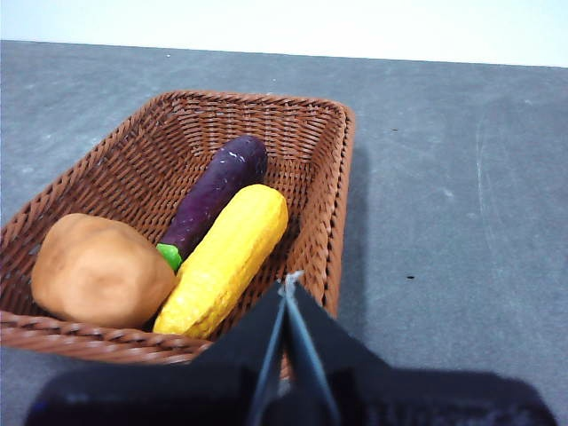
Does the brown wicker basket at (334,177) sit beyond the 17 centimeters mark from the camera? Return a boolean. True
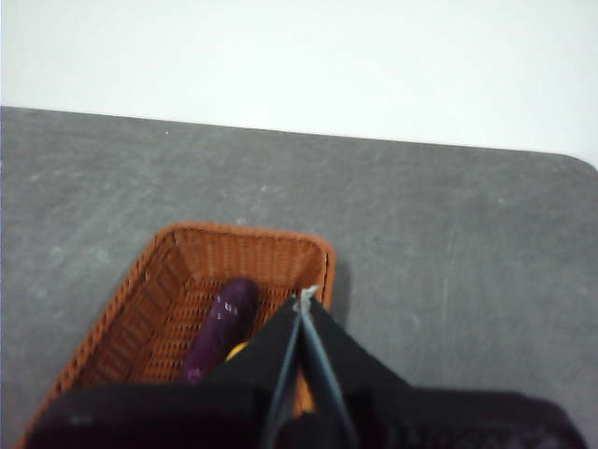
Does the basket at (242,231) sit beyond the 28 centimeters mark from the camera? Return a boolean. True
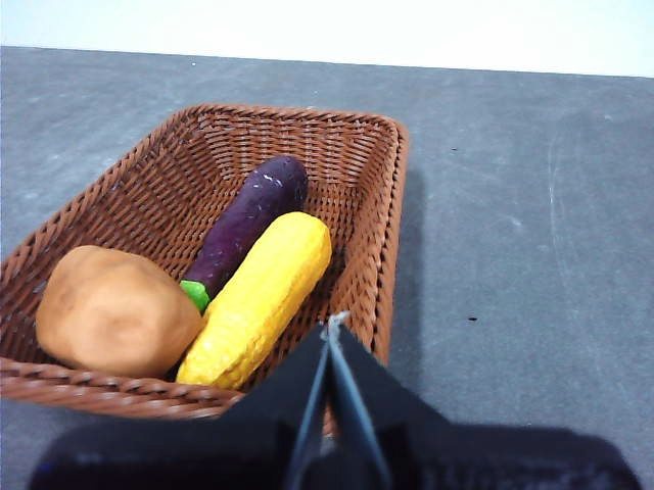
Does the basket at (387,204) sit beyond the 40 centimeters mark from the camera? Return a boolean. False
